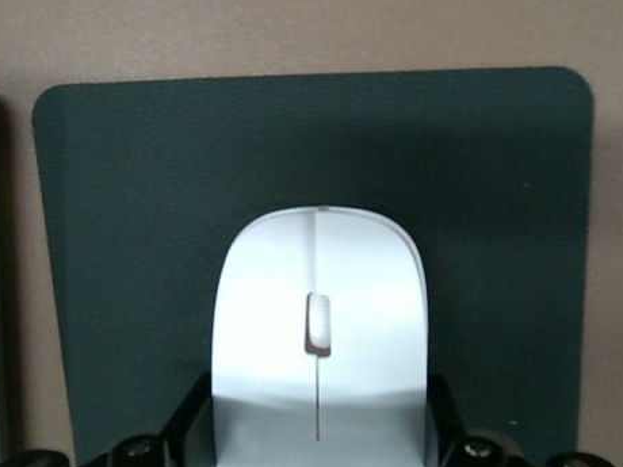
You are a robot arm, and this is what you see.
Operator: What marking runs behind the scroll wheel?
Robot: A thin dark line runs straight back from the scroll wheel.
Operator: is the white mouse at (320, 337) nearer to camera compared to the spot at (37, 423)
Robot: yes
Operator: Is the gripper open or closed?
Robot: Open, around the mouse
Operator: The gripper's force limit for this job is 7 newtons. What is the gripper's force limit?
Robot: The gripper's force limit is 7 newtons.
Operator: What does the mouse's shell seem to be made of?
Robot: Smooth plastic
